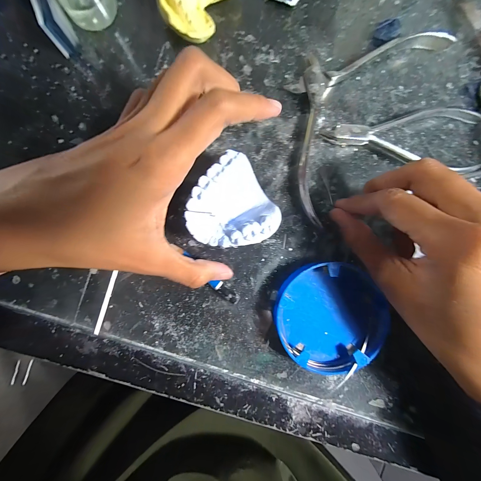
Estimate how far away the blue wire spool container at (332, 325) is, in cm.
15.6
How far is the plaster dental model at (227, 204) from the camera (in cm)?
14.7
